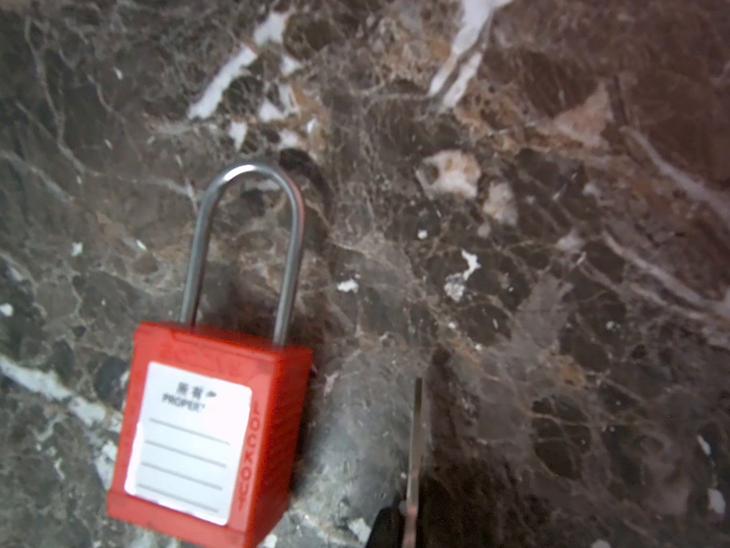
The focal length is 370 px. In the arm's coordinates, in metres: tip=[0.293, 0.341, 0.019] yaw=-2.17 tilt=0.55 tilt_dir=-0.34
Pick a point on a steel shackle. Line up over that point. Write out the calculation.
Steel shackle: pixel (264, 169)
Spot straight below the gripper: (402, 523)
Error right in the image: about -0.035 m
Error up in the image: about 0.086 m
Image right, in the arm's axes = (cos(yaw), sin(yaw)) = (cos(-2.17), sin(-2.17)) = (-0.564, -0.826)
Image up, in the arm's axes = (-sin(yaw), cos(yaw)) = (0.826, -0.564)
Move = error right * image right + error up * image up = -0.035 * (-0.564, -0.826) + 0.086 * (0.826, -0.564) = (0.091, -0.020) m
Goal = tip + move = (0.293, 0.341) + (0.091, -0.020) = (0.384, 0.321) m
Length of the move = sqrt(0.091^2 + (-0.020)^2) = 0.093 m
Lined up already (within 0.02 m)? 0.093 >= 0.02, so no
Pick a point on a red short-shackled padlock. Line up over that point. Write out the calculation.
Red short-shackled padlock: pixel (217, 386)
Spot straight below the gripper: (402, 523)
Error right in the image: about -0.041 m
Error up in the image: about 0.035 m
Image right, in the arm's axes = (cos(yaw), sin(yaw)) = (cos(-2.17), sin(-2.17)) = (-0.564, -0.826)
Image up, in the arm's axes = (-sin(yaw), cos(yaw)) = (0.826, -0.564)
Move = error right * image right + error up * image up = -0.041 * (-0.564, -0.826) + 0.035 * (0.826, -0.564) = (0.052, 0.014) m
Goal = tip + move = (0.293, 0.341) + (0.052, 0.014) = (0.345, 0.355) m
Length of the move = sqrt(0.052^2 + 0.014^2) = 0.054 m
Lined up already (within 0.02 m)? 0.054 >= 0.02, so no
